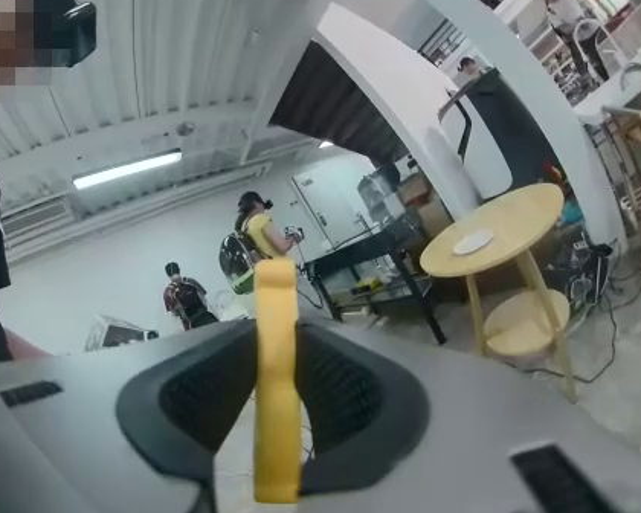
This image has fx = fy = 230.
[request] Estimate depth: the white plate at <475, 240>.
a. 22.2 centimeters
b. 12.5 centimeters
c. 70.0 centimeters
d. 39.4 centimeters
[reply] c
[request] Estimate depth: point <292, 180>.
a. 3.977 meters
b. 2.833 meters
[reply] a
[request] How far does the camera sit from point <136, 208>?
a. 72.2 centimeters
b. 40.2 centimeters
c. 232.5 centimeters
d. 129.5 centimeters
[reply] c
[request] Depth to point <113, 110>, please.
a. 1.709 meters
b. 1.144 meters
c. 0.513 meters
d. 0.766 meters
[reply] b
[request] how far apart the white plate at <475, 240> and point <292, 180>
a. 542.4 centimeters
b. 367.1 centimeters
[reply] b
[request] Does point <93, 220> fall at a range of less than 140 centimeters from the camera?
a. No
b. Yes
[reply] a
